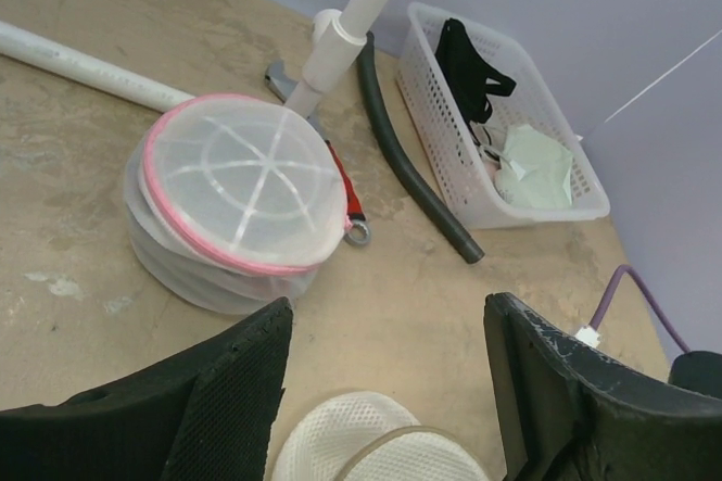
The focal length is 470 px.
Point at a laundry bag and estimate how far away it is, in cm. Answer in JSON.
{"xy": [232, 187], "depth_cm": 32.1}
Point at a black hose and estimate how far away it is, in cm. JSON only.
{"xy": [415, 185], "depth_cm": 58.6}
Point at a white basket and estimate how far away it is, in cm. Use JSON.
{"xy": [476, 203], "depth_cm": 56.1}
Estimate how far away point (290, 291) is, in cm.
38.5
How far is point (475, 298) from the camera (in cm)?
57.5
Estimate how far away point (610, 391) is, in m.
0.08
